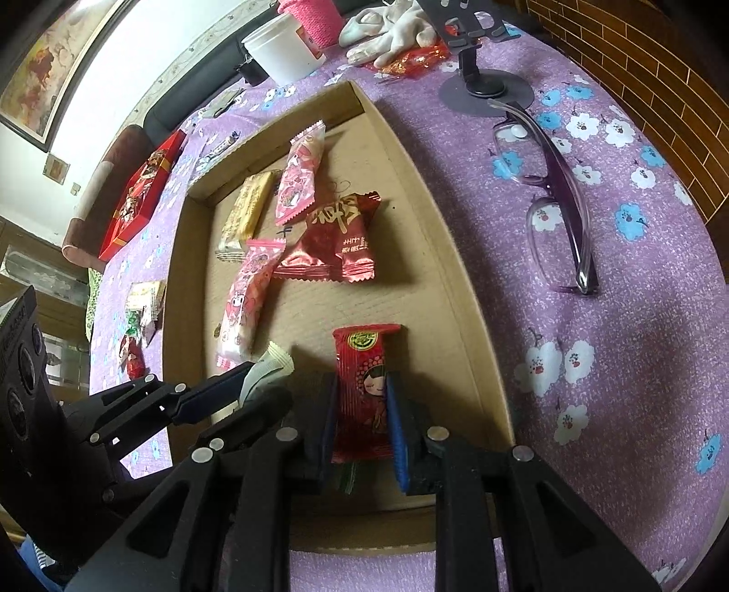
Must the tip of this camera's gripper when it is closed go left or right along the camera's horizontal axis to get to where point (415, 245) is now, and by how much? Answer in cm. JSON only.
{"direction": "right", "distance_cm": 2.8}

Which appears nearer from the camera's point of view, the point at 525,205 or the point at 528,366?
the point at 528,366

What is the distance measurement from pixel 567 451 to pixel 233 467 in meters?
0.137

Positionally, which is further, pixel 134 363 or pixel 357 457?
pixel 134 363

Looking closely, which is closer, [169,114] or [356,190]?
[356,190]

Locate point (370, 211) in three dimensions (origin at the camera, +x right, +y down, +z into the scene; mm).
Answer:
(5, -55, 159)

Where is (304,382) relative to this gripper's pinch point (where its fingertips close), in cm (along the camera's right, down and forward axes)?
(-3.5, 0.8, 2.6)

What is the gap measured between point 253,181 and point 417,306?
186 mm

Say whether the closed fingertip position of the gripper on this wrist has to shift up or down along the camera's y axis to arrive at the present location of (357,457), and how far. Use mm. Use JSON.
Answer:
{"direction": "down", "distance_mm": 29}

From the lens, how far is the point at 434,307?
5.42 inches

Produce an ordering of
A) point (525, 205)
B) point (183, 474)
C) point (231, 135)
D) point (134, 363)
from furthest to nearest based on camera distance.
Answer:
point (231, 135)
point (134, 363)
point (525, 205)
point (183, 474)

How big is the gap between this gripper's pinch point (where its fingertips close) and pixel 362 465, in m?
0.046

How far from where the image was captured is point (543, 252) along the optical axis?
0.399 feet

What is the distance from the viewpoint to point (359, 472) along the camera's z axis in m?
0.127

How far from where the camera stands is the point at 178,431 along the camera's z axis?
6.24 inches

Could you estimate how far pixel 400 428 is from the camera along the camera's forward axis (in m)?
0.082

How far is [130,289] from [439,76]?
44.2 cm

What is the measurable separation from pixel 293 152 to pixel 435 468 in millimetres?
226

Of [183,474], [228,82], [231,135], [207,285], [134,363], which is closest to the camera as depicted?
[183,474]

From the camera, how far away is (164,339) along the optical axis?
0.591 ft

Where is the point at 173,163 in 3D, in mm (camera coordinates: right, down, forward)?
(-393, -296, 427)

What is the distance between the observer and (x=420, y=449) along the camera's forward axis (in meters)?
0.074

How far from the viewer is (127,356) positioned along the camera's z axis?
0.253 m

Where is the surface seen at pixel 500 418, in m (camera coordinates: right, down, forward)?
(0.050, 0.041, 0.087)

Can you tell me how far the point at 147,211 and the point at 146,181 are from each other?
0.154 metres

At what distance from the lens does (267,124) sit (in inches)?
8.13

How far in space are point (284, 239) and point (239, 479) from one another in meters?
0.148
